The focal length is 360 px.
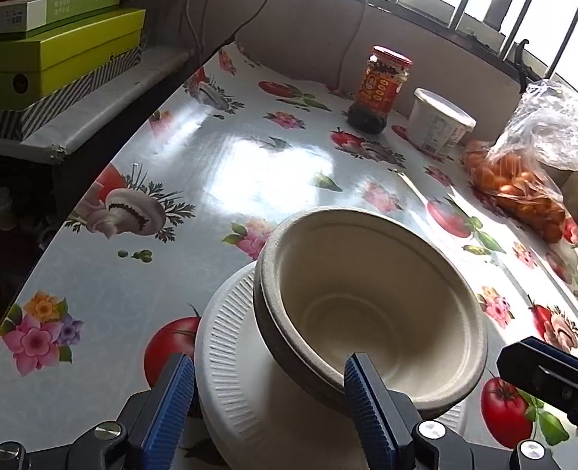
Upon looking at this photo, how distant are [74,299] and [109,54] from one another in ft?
1.334

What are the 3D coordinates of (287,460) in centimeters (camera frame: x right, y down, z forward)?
(0.1, 10.5, 14.4)

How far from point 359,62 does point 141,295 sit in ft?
2.196

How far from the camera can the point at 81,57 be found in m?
0.360

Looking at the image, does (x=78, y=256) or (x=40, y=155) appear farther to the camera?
(x=40, y=155)

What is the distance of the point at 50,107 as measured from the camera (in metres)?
0.332

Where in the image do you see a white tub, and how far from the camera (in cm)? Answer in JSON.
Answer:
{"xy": [440, 121], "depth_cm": 52.8}

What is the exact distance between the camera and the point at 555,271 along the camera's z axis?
43.8 cm

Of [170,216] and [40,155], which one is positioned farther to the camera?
[40,155]

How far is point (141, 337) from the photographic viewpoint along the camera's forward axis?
19.5 cm

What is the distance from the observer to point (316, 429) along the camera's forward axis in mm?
168

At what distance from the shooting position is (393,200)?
0.401 meters

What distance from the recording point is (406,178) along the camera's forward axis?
461 mm

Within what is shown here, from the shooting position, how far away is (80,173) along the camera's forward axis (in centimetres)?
39.2

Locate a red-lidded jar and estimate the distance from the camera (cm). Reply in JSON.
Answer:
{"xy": [382, 89], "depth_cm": 49.9}

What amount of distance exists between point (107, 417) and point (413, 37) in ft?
2.633

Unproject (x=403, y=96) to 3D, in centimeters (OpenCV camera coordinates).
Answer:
(25.3, -30.7, 72.0)

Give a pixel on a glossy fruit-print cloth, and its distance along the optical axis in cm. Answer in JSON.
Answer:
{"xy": [257, 159], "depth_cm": 37.8}

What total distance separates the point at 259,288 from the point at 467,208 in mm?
415

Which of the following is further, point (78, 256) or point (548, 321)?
point (548, 321)
